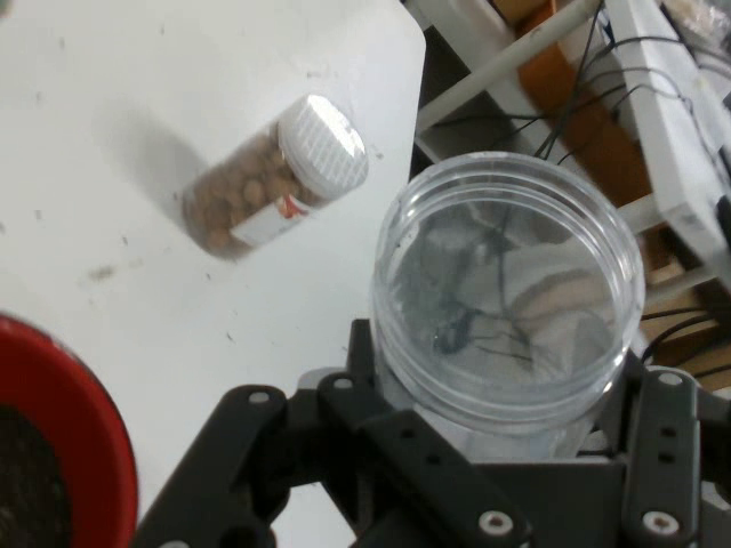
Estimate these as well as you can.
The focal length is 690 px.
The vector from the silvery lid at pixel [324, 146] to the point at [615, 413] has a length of 12 inches.
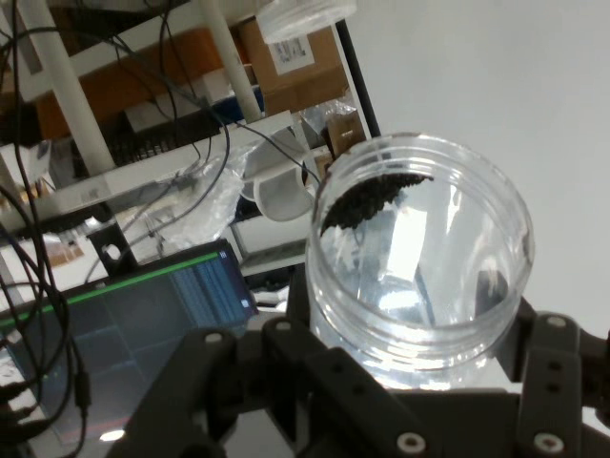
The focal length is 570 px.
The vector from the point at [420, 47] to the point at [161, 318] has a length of 30 inches.
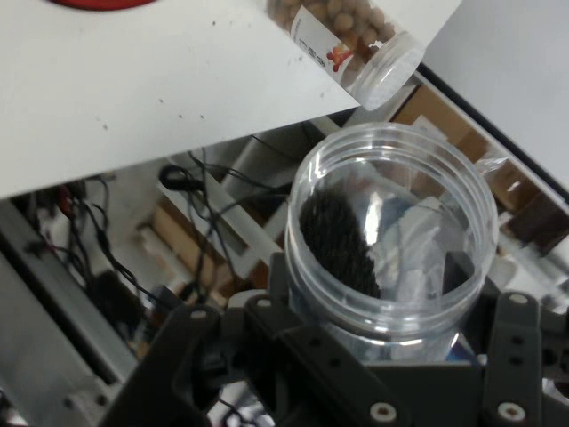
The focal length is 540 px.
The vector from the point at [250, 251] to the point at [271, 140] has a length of 13 inches.
